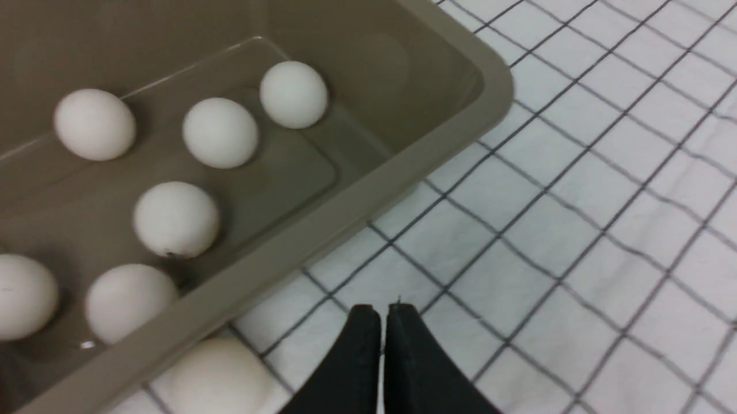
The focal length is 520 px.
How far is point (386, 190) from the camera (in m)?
0.207
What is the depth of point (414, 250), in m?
0.292
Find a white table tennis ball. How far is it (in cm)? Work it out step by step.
Pixel: (292, 85)
Opposite edges: (278, 63), (309, 125)
Apparent size = sqrt((309 - 278)^2 + (125 - 63)^2) = 69 px
Actual size ≈ 4.2 cm
Depth = focal length * actual size / apparent size = 520 * 4.2 / 69 = 31.7 cm
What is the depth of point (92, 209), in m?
0.293
